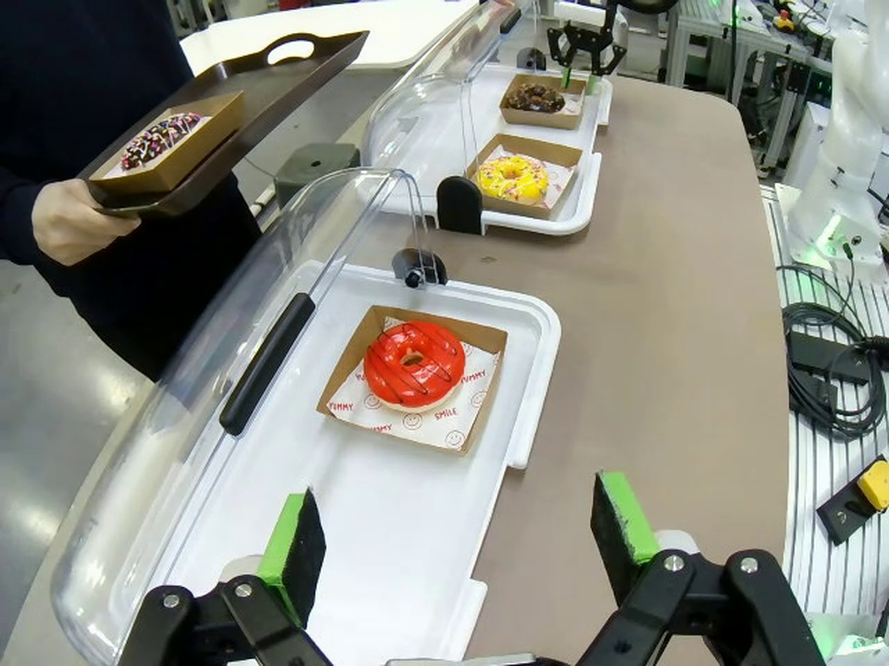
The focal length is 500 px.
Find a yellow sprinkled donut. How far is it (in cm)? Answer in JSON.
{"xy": [517, 179], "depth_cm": 61.2}
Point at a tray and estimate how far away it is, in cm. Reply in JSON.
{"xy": [406, 505], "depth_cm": 40.4}
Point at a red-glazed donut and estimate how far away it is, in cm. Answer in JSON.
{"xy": [414, 364], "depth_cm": 45.5}
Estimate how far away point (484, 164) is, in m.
0.645
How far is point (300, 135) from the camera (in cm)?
237.1
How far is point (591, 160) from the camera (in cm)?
63.5
